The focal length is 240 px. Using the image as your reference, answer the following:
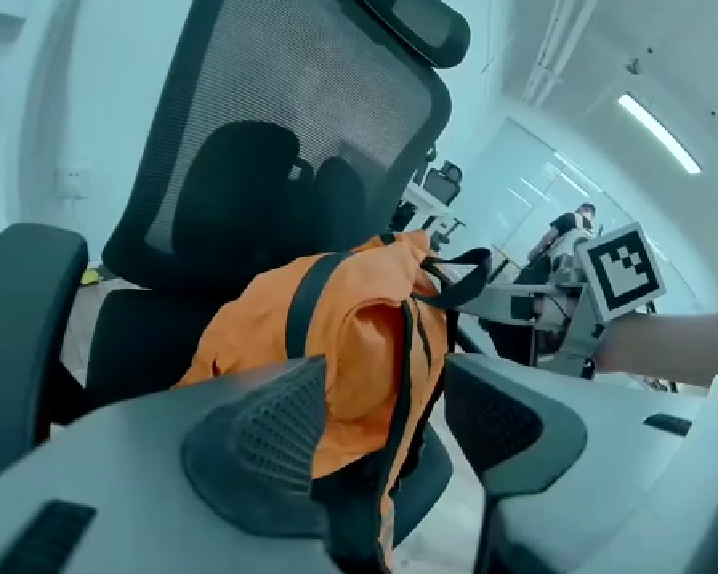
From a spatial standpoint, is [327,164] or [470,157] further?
[470,157]

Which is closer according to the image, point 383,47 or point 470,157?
point 383,47

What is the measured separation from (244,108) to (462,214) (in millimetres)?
3435

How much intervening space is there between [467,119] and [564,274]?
9.528 ft

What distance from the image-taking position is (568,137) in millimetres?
2210

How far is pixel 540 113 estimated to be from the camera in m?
2.257

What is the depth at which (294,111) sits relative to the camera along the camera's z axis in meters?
0.289

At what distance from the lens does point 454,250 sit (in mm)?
3373

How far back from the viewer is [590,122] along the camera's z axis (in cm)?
195.9

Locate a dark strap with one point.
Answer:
[310, 307]

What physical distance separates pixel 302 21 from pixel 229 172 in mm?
243

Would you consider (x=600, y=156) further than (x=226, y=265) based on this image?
Yes

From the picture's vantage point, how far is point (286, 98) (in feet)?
0.895

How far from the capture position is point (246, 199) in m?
0.326

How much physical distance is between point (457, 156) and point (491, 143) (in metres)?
0.609

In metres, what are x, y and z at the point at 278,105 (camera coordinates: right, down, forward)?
(-0.120, -0.246, 0.273)

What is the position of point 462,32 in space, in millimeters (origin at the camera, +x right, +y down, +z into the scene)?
(197, -500, 292)

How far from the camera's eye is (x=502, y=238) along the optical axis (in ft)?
9.978
